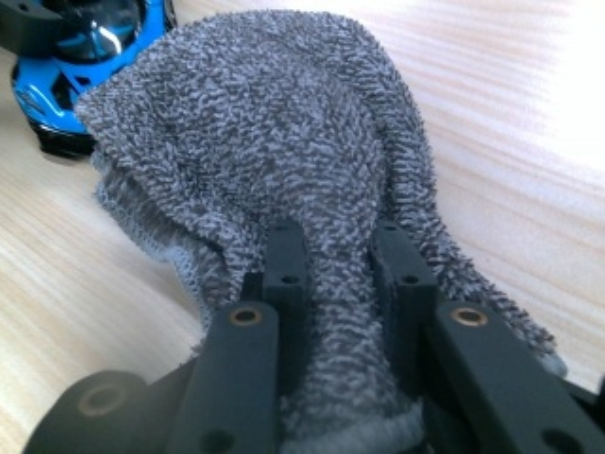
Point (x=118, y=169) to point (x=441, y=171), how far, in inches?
4.4 inches
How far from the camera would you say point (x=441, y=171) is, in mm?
154 millimetres
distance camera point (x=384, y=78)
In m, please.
0.120 metres
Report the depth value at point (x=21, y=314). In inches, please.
5.4 inches
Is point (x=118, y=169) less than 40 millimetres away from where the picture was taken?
no
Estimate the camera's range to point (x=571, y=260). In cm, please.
13.5 centimetres
